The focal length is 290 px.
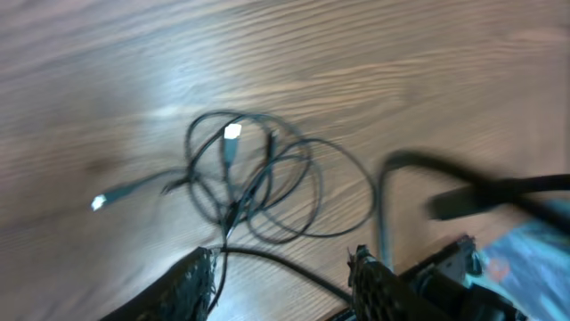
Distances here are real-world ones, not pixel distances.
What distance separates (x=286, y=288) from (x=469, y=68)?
0.49 meters

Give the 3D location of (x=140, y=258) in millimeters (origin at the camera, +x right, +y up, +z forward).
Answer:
(-162, -108, 321)

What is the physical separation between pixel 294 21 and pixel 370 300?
0.35m

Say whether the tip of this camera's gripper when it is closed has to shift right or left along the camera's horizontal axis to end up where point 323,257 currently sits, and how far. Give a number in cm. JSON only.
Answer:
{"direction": "right", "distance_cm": 5.8}

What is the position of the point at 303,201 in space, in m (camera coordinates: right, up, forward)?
(0.024, -0.057, 0.404)

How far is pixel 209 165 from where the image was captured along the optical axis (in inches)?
13.39

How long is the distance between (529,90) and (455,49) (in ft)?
0.85

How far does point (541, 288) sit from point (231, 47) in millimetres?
1141

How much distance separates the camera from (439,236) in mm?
547

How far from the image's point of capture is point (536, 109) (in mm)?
633

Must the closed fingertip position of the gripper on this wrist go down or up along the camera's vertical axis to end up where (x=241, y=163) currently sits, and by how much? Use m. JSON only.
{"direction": "up", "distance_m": 0.031}

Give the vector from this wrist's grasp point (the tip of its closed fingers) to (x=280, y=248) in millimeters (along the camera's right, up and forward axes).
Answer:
(-6, -86, 304)

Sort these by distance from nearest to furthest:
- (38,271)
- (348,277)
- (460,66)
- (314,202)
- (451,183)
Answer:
(38,271), (314,202), (348,277), (460,66), (451,183)

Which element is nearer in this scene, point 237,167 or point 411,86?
point 237,167

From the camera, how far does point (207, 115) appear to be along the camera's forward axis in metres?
0.33

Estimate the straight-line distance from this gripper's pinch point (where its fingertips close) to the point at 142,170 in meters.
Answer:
0.26

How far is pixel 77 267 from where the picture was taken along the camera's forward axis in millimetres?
296

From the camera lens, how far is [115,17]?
280 mm

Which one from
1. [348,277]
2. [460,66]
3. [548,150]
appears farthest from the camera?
[548,150]

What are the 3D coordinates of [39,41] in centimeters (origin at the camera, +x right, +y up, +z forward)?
(-22.2, 10.7, 25.8)

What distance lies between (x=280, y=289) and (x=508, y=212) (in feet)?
1.85

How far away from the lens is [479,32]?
20.27 inches

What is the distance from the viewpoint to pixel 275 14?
0.35m

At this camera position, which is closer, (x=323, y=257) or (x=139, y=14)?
(x=139, y=14)

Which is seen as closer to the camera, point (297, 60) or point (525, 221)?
point (297, 60)

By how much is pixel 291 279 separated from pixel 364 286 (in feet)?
1.17

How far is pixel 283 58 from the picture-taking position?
0.36 meters
